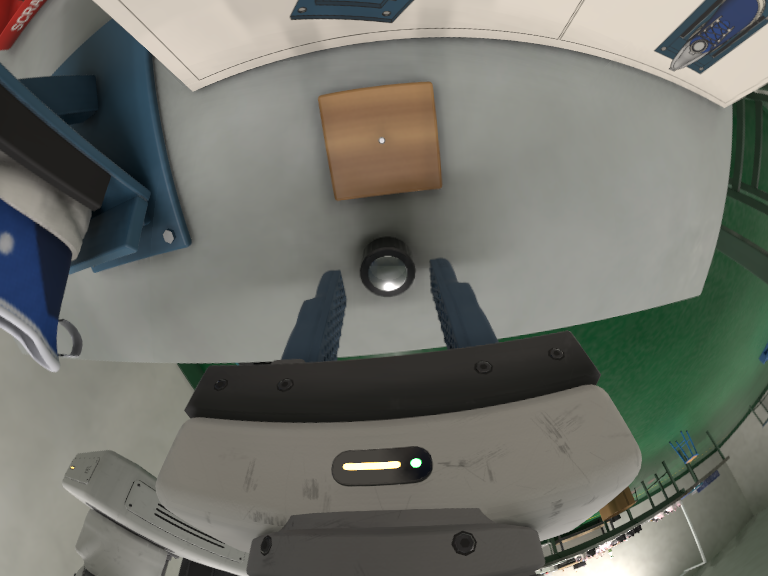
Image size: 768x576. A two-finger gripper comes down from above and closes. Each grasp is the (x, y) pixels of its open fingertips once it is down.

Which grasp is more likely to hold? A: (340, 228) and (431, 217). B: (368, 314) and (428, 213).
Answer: B

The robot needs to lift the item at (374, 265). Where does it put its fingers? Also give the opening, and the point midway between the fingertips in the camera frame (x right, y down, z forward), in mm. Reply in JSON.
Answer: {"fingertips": [[344, 265], [431, 261]], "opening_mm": 53, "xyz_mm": [2, -15, 180]}

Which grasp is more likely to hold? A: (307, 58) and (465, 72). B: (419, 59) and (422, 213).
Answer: B

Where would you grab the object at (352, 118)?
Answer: [[307, 152], [457, 133]]

